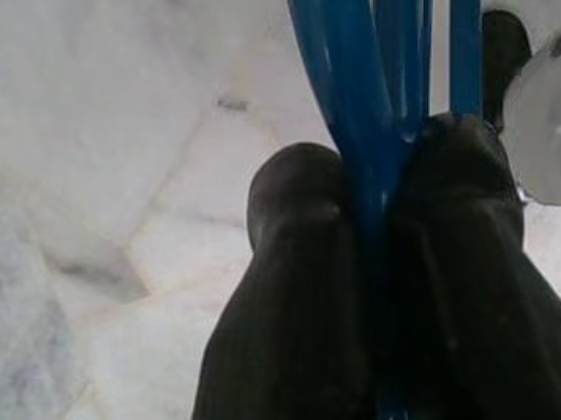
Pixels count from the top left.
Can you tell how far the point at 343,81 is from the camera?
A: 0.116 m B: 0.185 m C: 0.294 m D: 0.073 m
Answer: D
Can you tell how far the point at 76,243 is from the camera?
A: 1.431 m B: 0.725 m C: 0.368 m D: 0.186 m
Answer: B
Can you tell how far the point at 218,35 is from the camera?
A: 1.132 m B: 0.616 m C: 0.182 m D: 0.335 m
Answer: B
